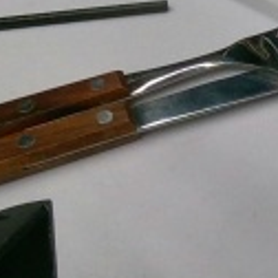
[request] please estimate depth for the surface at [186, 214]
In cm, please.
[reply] Maybe 14.6 centimeters.
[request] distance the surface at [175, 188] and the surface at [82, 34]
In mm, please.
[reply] Best guess: 99 millimeters.
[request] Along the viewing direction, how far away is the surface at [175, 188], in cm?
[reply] Maybe 15.3 centimeters.
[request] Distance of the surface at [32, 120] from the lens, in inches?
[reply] That's 6.9 inches.
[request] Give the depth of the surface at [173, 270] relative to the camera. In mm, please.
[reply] 134 millimeters.
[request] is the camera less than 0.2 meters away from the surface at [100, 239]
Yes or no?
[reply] Yes.
